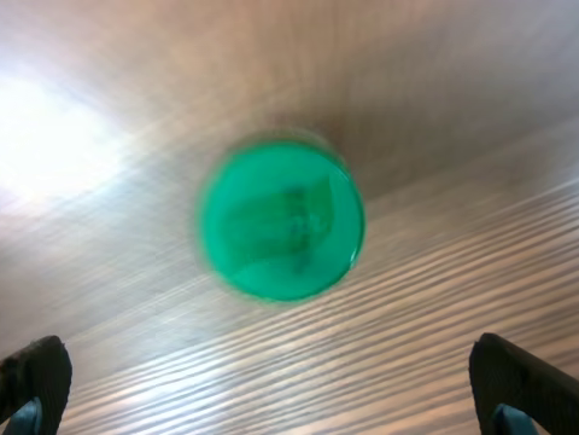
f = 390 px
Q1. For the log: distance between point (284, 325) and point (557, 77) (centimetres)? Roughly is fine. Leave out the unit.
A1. 22

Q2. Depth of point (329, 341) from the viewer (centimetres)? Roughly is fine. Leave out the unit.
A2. 27

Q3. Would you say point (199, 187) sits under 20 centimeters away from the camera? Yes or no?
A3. no

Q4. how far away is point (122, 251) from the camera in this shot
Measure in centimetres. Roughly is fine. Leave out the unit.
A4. 26

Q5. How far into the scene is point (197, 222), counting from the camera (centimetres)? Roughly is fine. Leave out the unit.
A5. 25

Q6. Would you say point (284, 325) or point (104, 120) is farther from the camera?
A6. point (284, 325)

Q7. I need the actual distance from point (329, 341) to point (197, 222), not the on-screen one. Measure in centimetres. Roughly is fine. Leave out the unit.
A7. 12

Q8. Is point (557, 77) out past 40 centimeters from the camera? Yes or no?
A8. no

